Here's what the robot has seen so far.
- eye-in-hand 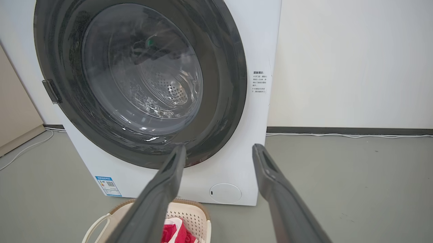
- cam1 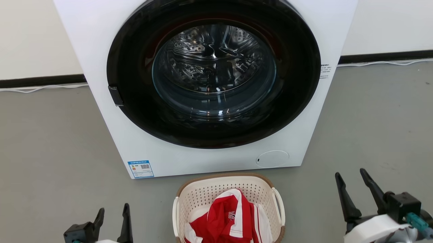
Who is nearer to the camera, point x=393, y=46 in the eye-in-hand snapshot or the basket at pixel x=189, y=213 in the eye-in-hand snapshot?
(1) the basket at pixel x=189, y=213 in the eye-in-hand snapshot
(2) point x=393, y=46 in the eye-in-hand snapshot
1
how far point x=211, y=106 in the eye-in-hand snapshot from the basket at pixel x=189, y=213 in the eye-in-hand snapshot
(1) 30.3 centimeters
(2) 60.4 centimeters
1
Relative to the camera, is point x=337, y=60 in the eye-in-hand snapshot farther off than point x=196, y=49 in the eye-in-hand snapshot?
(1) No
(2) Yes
2
